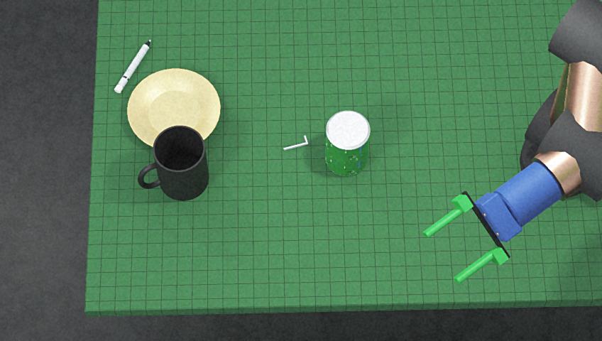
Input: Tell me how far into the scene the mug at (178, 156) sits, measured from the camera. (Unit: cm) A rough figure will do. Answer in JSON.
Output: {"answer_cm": 251}
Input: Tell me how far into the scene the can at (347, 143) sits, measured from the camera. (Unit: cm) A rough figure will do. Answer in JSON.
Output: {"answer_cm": 240}
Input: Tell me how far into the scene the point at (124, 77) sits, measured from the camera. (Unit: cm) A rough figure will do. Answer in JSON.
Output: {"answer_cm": 257}
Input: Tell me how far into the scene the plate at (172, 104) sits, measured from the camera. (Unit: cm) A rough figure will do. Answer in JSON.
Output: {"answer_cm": 255}
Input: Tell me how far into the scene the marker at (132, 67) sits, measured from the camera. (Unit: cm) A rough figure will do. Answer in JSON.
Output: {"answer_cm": 258}
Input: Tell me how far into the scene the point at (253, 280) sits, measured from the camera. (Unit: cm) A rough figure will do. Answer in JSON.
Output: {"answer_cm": 241}
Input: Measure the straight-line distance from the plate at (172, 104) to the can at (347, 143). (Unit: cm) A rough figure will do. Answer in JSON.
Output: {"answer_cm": 35}
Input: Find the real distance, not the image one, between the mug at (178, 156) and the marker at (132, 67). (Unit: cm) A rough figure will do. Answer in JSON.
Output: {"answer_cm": 19}
